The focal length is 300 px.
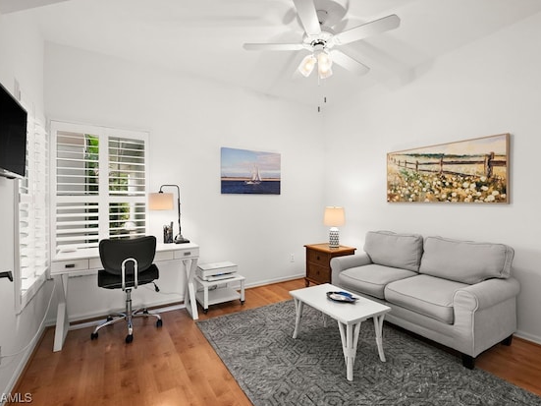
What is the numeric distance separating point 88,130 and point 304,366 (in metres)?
3.05

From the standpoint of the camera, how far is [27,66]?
2.43 m

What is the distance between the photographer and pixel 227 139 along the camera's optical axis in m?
3.97

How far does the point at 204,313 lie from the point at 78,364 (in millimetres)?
1229

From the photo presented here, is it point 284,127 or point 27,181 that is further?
point 284,127

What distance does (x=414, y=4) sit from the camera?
232cm

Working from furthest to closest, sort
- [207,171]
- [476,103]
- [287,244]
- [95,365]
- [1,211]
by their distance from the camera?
1. [287,244]
2. [207,171]
3. [476,103]
4. [95,365]
5. [1,211]

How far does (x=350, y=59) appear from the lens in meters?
2.58

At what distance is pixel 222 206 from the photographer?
3.94 meters

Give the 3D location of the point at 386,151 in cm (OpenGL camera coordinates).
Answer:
(151, 67, -382)

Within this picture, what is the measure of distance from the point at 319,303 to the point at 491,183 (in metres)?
2.02

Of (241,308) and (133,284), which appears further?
(241,308)

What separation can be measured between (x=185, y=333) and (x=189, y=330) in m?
0.07

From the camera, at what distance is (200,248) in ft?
12.4

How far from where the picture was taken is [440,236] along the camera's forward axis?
3.22 m

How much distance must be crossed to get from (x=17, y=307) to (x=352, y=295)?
8.10 feet

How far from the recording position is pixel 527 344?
2.50m

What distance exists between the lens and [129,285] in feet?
8.75

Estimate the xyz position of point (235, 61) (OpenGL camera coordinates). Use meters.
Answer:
(-0.39, 1.58, -3.32)

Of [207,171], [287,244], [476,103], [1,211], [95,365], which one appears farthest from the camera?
[287,244]

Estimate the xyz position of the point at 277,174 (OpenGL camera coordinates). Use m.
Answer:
(0.11, 0.42, -4.39)

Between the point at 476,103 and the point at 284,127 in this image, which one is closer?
the point at 476,103

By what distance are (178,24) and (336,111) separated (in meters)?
2.71
